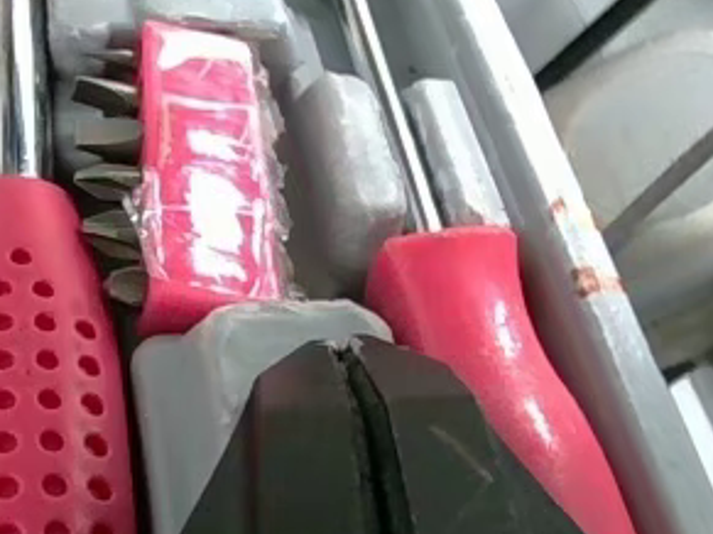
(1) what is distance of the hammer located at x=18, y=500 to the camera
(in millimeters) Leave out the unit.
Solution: 86
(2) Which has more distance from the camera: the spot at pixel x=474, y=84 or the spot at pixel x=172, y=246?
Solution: spot at pixel x=474, y=84
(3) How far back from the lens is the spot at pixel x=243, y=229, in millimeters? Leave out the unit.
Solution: 112
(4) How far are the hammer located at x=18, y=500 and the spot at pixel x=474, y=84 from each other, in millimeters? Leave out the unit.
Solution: 89
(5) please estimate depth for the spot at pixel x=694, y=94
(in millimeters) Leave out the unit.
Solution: 264
